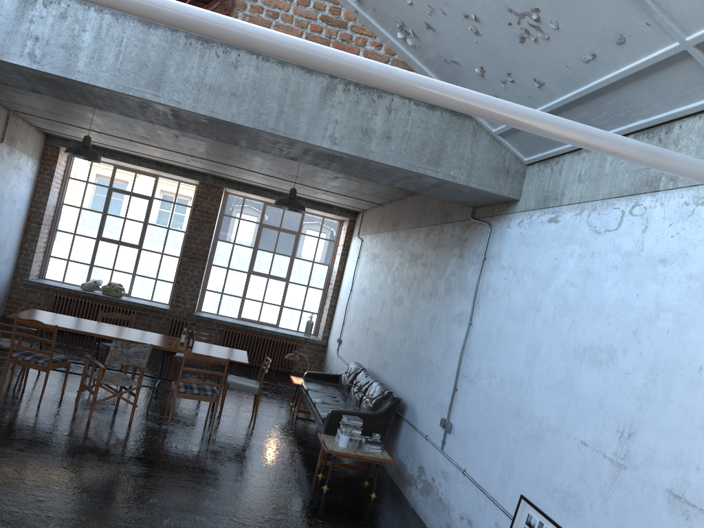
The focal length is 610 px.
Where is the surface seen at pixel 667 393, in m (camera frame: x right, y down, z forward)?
(1.80, 0.74, 3.47)

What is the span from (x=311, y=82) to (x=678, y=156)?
3.59 meters

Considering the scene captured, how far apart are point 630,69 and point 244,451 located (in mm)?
5845

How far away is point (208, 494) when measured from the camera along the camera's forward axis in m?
5.83

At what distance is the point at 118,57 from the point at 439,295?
4392mm

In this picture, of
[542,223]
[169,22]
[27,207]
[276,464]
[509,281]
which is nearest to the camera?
[169,22]

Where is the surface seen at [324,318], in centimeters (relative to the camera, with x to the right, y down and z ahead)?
(-65, 128, 1430)

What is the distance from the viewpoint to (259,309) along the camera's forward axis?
14489 mm

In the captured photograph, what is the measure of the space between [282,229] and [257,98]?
9184mm

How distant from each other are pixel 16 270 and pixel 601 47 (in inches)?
490

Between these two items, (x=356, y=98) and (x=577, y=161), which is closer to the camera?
(x=577, y=161)

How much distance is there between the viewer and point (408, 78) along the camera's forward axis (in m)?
2.37

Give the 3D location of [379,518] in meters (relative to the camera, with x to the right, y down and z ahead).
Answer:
(0.28, 2.59, 6.23)

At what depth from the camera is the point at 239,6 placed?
547 cm

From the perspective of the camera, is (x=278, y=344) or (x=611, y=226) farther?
(x=278, y=344)

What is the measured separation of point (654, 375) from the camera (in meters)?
3.61

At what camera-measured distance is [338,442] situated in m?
6.95

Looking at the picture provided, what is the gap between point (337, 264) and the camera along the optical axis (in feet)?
46.8

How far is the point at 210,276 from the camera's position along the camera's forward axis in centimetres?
1426

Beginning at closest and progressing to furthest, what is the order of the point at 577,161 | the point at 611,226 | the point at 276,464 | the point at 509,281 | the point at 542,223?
1. the point at 611,226
2. the point at 577,161
3. the point at 542,223
4. the point at 509,281
5. the point at 276,464

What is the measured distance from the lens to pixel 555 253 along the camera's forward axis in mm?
5027

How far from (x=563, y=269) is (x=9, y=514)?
4657 millimetres

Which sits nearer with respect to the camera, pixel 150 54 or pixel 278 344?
pixel 150 54
